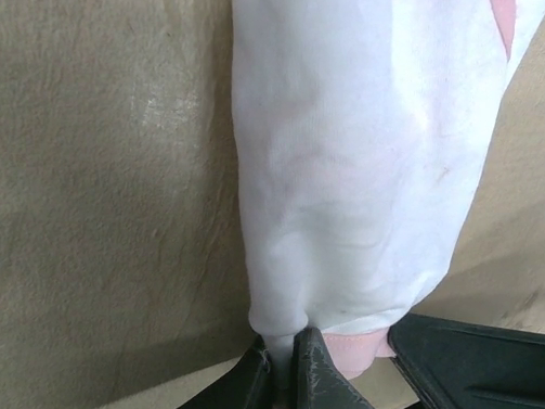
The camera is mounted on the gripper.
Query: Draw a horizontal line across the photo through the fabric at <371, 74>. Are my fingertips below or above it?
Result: Below.
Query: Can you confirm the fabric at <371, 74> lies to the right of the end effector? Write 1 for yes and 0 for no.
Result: 1
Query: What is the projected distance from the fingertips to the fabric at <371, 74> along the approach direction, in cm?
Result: 1.0cm.
